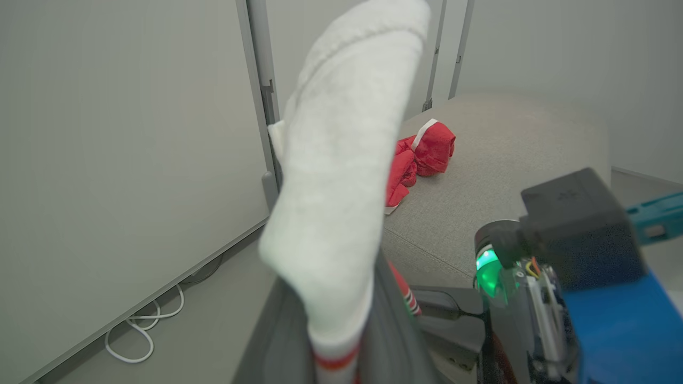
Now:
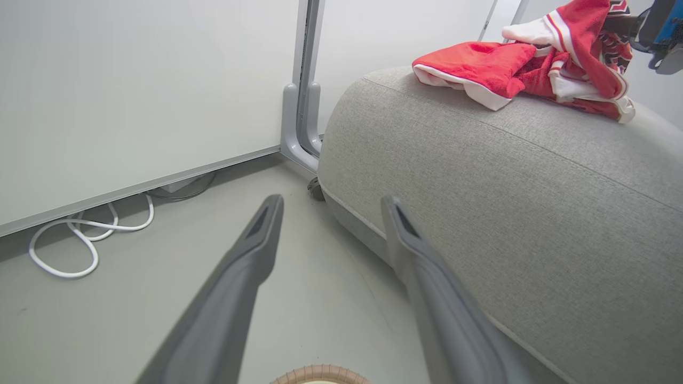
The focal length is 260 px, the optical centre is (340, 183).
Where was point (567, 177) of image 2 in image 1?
[429, 267]
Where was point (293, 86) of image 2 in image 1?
[269, 173]
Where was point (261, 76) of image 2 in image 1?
[241, 178]
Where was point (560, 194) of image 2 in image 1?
[427, 279]
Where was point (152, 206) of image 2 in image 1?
[182, 292]
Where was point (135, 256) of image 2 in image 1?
[177, 336]
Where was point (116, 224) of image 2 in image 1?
[159, 313]
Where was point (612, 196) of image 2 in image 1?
[455, 280]
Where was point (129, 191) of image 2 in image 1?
[164, 288]
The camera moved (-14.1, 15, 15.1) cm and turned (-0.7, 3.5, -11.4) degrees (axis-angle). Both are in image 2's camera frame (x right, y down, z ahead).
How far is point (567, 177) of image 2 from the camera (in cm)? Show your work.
Match in image 1: (429, 267)
Lens distortion: small
Without the rotation = (429, 267) rotated by (0.7, -3.5, 11.4) degrees = (394, 276)
Shift in x = 394 − 567 = -173 px
Pixels from centre = 394 − 340 = 54 px
Depth = (focal length × move right − pixels from centre × move ahead) ÷ shift = (260 × (-14.1) − 54 × 15.1) ÷ (-173) = (-3666 − 815.4) ÷ (-173) = -4481.4 ÷ (-173) = 25.9 cm
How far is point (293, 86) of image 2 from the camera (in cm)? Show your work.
Match in image 1: (269, 173)
Lens distortion: small
Without the rotation = (269, 173) rotated by (0.7, -3.5, 11.4) degrees = (255, 154)
Shift in y = 154 − 86 = 68 px
Pixels from centre = 154 − 183 = -29 px
Depth = (focal length × move down − pixels from centre × move ahead) ÷ shift = (260 × 15 − (-29) × 15.1) ÷ 68 = (3900 − (-437.9)) ÷ 68 = 4337.9 ÷ 68 = 63.8 cm
